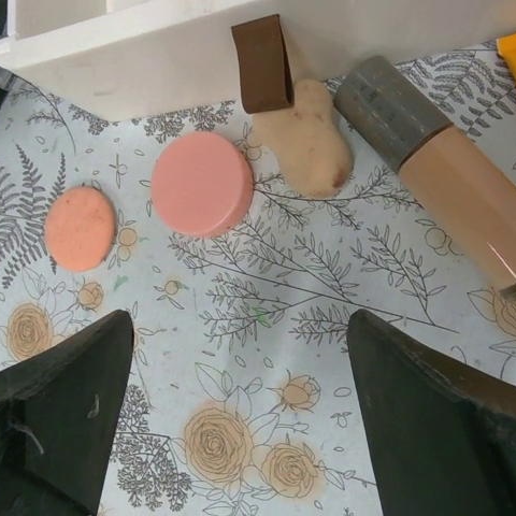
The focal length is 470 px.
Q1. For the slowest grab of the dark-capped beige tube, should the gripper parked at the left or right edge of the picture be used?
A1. left

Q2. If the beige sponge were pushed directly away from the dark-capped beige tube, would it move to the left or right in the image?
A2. left

